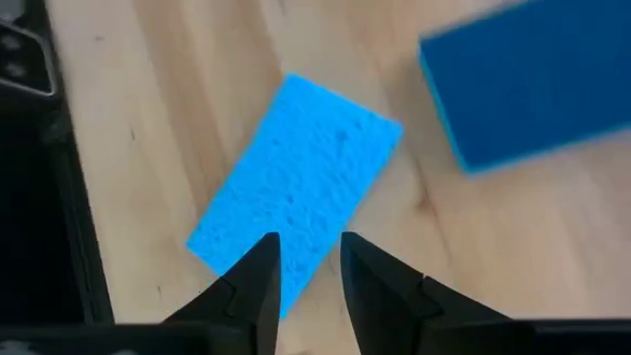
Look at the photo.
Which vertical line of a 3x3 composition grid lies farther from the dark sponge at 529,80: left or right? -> left
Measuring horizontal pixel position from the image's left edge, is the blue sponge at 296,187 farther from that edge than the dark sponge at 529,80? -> no
